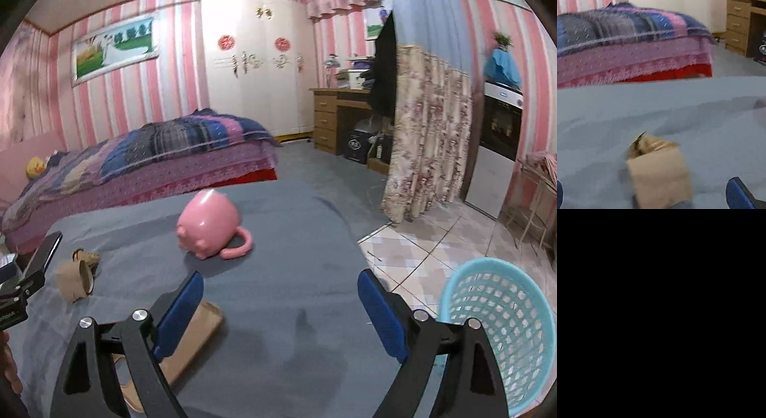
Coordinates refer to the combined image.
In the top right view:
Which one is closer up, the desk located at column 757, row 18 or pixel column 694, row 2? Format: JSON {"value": "desk located at column 757, row 18"}
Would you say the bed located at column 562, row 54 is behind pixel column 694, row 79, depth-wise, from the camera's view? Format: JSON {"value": true}
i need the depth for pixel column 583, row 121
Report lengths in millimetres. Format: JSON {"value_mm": 297}
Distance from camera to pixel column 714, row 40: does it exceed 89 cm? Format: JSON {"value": true}
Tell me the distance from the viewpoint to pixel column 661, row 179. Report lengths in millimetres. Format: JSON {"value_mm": 175}
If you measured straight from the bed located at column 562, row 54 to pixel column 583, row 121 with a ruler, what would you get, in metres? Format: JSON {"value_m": 0.76}
